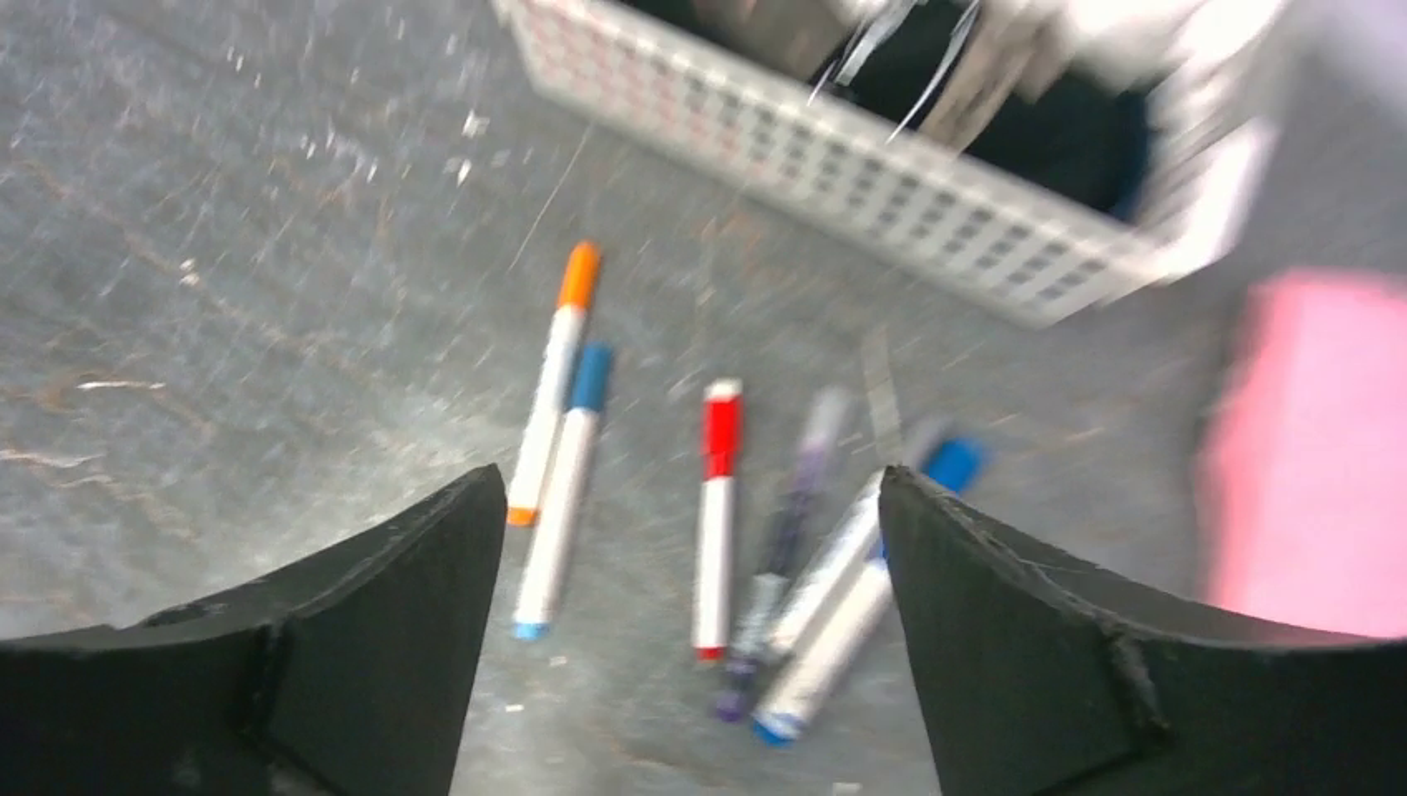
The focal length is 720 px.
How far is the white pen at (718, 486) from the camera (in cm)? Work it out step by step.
Real size ~ 11.2 cm
Opposite edges: (710, 661), (723, 381)
Size in pixels = sqrt((723 - 710)**2 + (661 - 381)**2) = 280 px
Distance from the camera = focal length * real size / size in pixels = 720 * 11.2 / 280 = 28.8 cm
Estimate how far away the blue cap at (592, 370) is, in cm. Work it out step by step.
Real size ~ 2.9 cm
Opposite edges: (585, 408), (598, 343)
Size in pixels = sqrt((598 - 585)**2 + (408 - 343)**2) = 66 px
Distance from the camera = focal length * real size / size in pixels = 720 * 2.9 / 66 = 31.6 cm
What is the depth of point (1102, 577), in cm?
8.9
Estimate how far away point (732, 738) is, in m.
0.280
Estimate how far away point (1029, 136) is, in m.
0.269
